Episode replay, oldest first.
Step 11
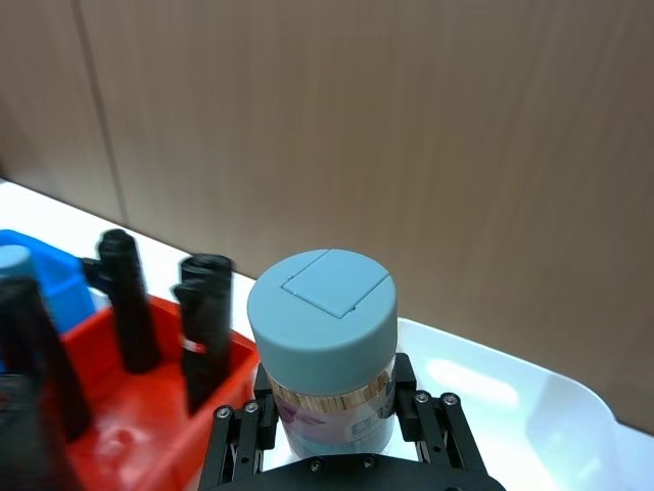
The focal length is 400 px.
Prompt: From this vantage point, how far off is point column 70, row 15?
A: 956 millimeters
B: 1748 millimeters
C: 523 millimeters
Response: C

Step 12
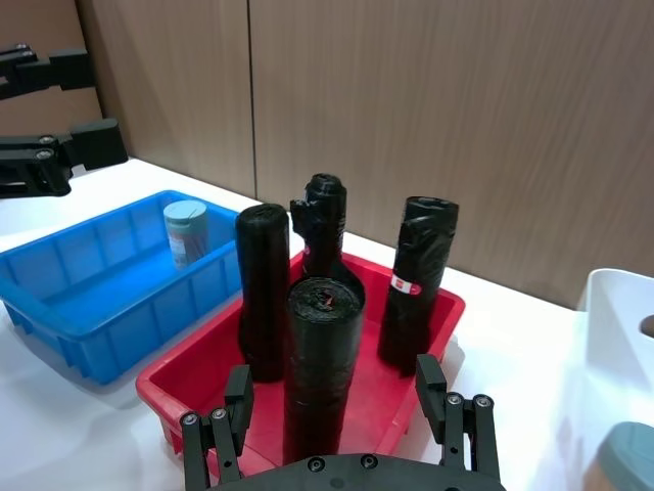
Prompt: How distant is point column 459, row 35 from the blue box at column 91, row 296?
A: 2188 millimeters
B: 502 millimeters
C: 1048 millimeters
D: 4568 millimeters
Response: B

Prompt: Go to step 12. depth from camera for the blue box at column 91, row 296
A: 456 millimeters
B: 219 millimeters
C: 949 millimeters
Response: A

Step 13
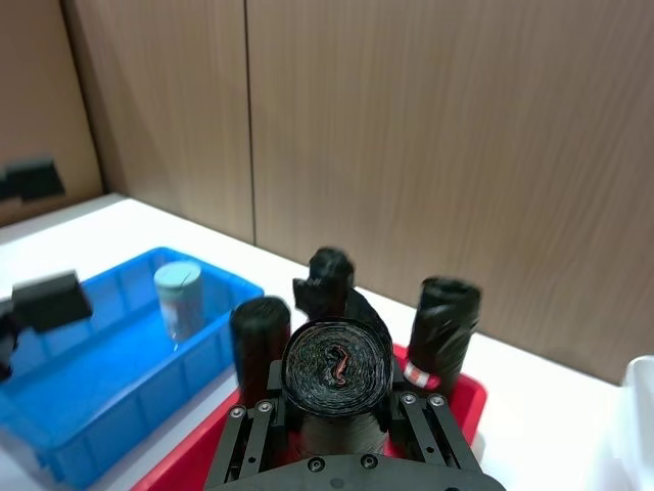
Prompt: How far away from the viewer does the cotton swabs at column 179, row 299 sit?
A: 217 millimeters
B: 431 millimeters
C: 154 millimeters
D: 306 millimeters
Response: B

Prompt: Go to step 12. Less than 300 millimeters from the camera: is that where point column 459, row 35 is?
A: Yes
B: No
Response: B

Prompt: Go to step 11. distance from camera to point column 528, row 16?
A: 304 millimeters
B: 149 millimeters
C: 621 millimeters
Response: A

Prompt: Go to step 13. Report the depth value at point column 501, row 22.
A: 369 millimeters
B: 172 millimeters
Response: A

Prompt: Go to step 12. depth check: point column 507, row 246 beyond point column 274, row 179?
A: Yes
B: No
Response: B

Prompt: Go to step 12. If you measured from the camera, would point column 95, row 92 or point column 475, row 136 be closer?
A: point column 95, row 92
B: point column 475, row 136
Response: B

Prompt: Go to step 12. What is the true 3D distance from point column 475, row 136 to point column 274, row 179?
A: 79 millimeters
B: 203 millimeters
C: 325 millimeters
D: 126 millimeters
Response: C

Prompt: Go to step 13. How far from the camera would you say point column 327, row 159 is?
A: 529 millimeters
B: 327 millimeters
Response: A

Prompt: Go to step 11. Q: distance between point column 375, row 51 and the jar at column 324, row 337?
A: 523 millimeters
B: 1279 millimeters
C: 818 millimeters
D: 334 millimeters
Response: D

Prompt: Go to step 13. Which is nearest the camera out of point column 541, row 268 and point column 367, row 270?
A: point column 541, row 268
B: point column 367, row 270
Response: A

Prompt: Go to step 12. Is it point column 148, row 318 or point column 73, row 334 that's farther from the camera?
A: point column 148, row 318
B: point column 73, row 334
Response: A

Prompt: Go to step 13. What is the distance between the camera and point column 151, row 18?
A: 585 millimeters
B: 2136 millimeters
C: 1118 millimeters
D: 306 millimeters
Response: A

